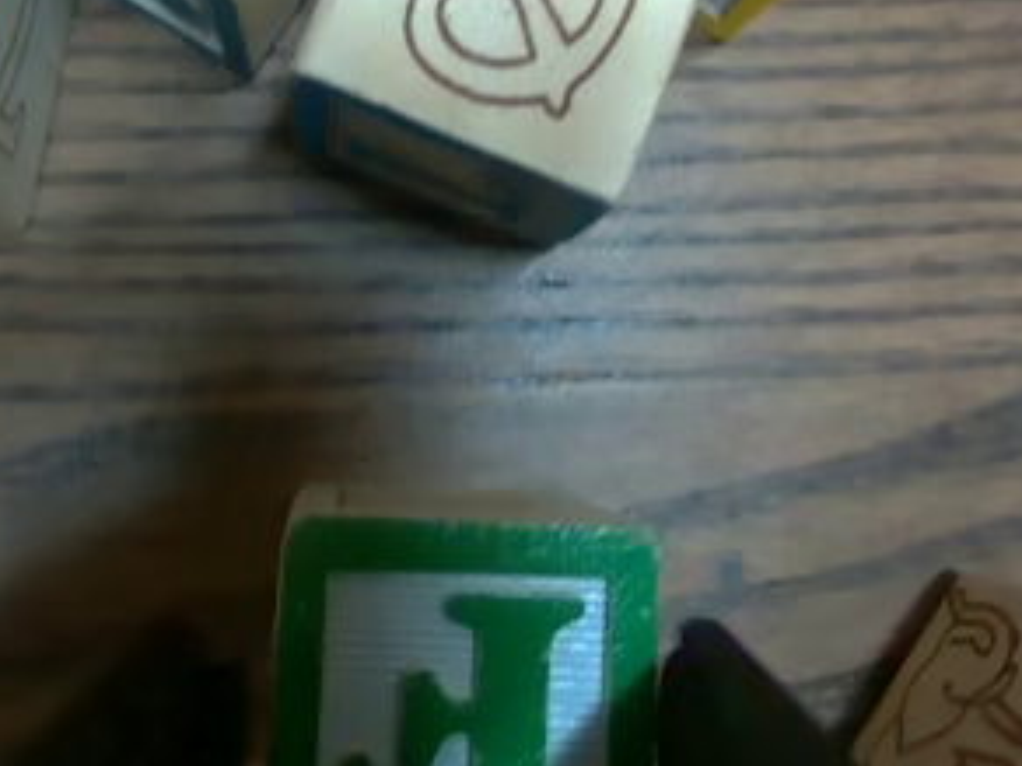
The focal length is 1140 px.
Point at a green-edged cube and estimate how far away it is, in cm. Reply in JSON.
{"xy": [463, 631], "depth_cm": 8.4}
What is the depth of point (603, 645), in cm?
8.4
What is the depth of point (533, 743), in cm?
8.3
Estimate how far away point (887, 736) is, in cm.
11.3
